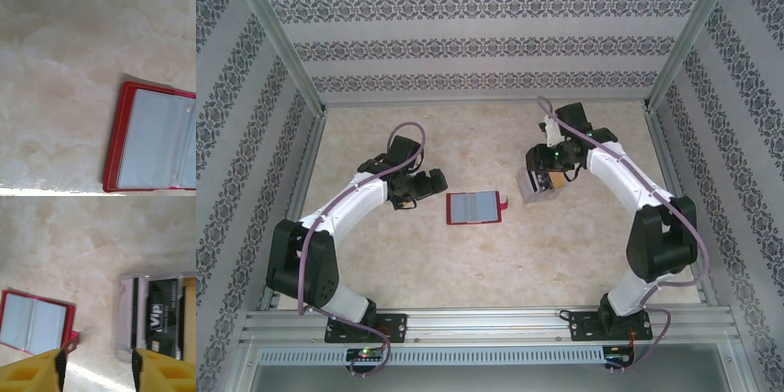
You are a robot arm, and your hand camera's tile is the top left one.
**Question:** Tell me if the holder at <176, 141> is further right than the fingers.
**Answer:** yes

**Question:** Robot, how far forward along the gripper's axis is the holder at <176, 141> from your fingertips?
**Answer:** Estimated 10.5cm.

